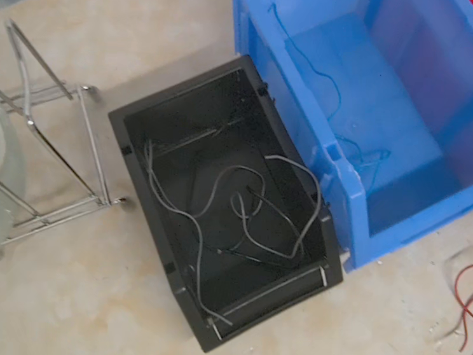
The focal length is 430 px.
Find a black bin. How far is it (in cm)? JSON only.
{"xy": [206, 126], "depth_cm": 39.0}
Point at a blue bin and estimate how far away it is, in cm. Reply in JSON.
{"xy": [410, 107], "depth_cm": 40.1}
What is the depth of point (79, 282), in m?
0.357
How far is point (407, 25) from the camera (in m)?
0.366
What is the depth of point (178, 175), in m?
0.382
